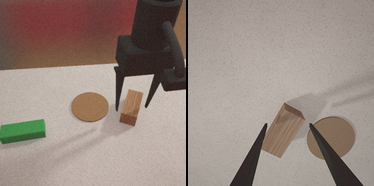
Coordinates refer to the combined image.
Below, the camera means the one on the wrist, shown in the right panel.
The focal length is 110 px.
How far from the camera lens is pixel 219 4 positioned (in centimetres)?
17.0

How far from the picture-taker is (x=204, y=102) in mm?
201

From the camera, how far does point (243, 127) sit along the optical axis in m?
0.21

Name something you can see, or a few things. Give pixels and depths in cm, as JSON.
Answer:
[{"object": "block", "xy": [282, 130], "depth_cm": 17.3}, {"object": "coaster", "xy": [334, 135], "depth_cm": 21.3}]

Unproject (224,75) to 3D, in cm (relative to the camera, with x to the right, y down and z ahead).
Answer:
(-10.2, -3.1, 19.2)

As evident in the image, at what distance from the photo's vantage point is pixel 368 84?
19.7 centimetres

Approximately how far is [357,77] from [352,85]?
0.64 inches

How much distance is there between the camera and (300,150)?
22.4 cm

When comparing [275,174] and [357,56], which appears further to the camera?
[275,174]

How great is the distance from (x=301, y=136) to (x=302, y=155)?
46 millimetres

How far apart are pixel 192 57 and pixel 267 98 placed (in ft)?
0.49

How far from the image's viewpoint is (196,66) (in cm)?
18.8

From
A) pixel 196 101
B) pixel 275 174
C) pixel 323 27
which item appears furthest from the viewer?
pixel 275 174

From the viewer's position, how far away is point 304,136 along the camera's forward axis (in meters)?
0.22

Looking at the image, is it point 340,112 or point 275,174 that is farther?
point 275,174

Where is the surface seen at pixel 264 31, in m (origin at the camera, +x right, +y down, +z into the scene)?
(-0.027, -0.104, 0.178)

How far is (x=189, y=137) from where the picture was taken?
0.706 ft

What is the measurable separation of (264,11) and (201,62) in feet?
0.46
